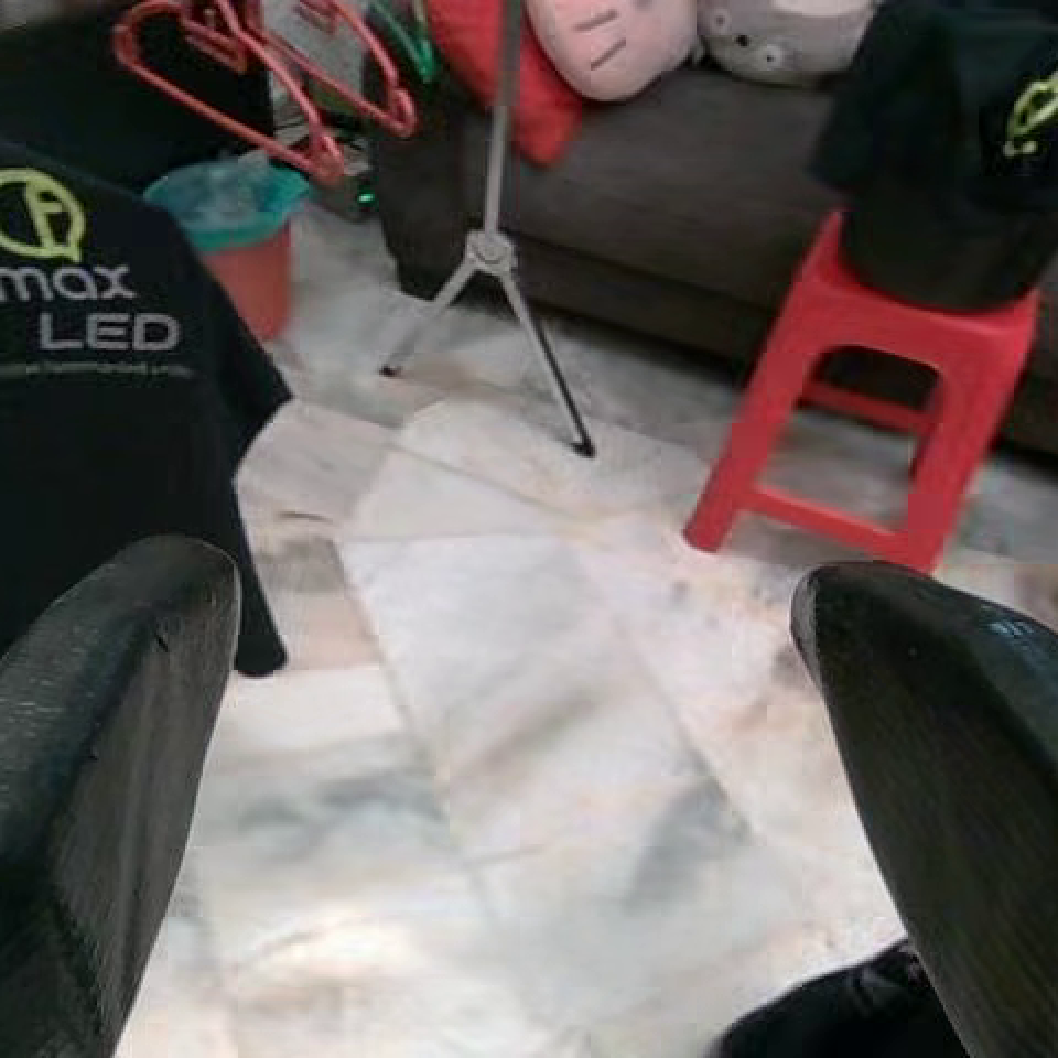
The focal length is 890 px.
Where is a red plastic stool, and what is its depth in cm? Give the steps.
Location: (975, 353)
Opposite edges: (754, 371), (975, 467)
Apparent span = sqrt((975 - 754)**2 + (467 - 371)**2) = 241 px
True span ~ 30.0 cm
Distance = focal length * true span / apparent span = 890 * 30.0 / 241 = 110.8 cm
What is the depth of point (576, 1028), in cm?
87.2
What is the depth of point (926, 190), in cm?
94.2
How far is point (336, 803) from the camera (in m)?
1.014
